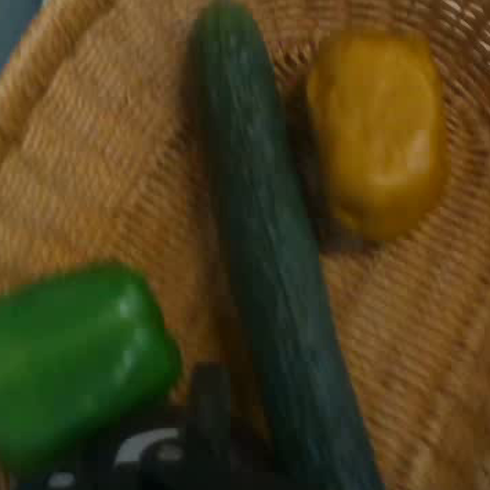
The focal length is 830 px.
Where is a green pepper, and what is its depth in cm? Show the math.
Pixel: (66, 358)
Opposite edges: (29, 285), (97, 428)
Apparent size = sqrt((97 - 29)**2 + (428 - 285)**2) = 158 px
Physical size ~ 6.3 cm
Distance = focal length * physical size / apparent size = 830 * 6.3 / 158 = 33.1 cm
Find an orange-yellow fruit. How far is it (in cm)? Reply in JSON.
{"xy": [380, 129], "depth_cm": 32.7}
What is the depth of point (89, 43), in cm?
36.0
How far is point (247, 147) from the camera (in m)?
0.345
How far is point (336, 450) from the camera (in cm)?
30.5
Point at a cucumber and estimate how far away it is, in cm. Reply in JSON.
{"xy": [273, 256], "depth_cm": 32.6}
